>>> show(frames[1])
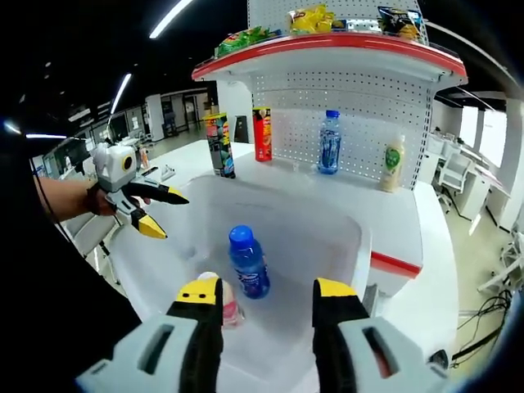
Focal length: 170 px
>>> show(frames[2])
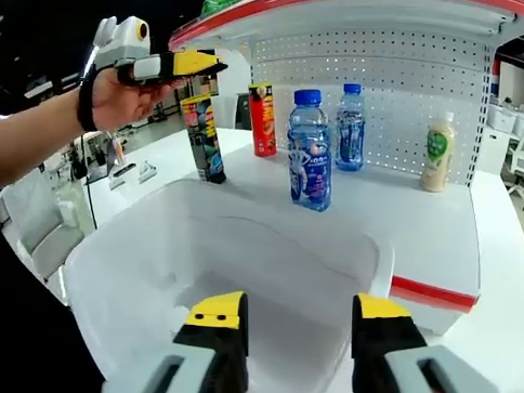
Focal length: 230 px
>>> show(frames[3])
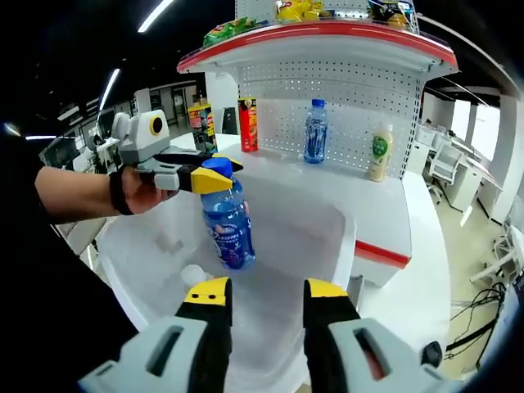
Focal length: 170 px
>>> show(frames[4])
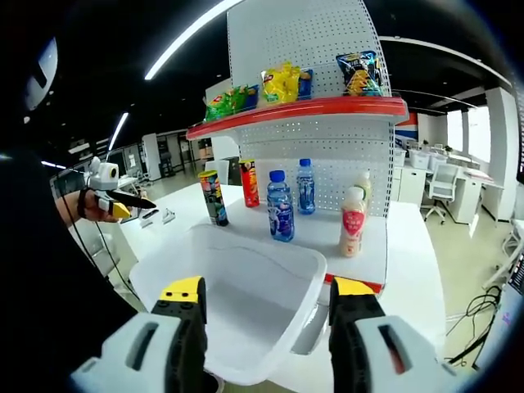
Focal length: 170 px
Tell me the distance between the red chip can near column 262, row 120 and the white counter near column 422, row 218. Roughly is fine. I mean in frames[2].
The actual distance between the red chip can near column 262, row 120 and the white counter near column 422, row 218 is close to 0.47 m.
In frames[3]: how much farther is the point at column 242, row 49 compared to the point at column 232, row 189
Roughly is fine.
The range offset of the point at column 242, row 49 beyond the point at column 232, row 189 is 0.09 m.
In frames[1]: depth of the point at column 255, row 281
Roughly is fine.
The estimated depth of the point at column 255, row 281 from the camera is 0.31 m.
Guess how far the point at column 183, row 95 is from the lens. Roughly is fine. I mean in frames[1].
From where the picture was taken, the point at column 183, row 95 is about 5.50 m away.
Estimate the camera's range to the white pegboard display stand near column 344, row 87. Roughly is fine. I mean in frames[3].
Judging by eye, the white pegboard display stand near column 344, row 87 is 0.43 m from the camera.
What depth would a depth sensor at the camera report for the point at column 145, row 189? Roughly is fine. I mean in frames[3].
The image puts the point at column 145, row 189 at a depth of 0.22 m.
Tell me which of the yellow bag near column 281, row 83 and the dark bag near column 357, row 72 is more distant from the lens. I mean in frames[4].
Ranking the yellow bag near column 281, row 83 and the dark bag near column 357, row 72 by depth, the farther comes out as the yellow bag.
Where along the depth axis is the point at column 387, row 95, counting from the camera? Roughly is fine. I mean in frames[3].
Seen from the camera, the point at column 387, row 95 lies at a depth of 0.37 m.
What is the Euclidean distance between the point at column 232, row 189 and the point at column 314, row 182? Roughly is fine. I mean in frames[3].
The vector from the point at column 232, row 189 to the point at column 314, row 182 has a length of 0.28 m.
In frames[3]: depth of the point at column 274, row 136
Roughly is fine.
The point at column 274, row 136 has a depth from the camera of 0.68 m.
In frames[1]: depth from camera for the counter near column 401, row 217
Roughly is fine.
The counter near column 401, row 217 sits 0.33 m from the camera.
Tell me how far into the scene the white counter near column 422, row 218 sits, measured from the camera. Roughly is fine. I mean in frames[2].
The image puts the white counter near column 422, row 218 at a depth of 0.33 m.
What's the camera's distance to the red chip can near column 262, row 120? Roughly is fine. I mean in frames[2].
The red chip can near column 262, row 120 has a depth from the camera of 0.61 m.
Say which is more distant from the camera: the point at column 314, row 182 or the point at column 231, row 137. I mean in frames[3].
Measured from the camera, the farther of the point at column 314, row 182 and the point at column 231, row 137 is the point at column 231, row 137.
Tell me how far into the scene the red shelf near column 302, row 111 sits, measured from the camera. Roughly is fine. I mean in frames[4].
The red shelf near column 302, row 111 is at a depth of 0.32 m.
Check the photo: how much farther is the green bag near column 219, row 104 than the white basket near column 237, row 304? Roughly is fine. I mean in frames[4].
The extra depth of the green bag near column 219, row 104 over the white basket near column 237, row 304 is 0.09 m.
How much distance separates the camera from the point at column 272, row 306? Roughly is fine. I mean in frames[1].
In camera coordinates, the point at column 272, row 306 has a depth of 0.34 m.
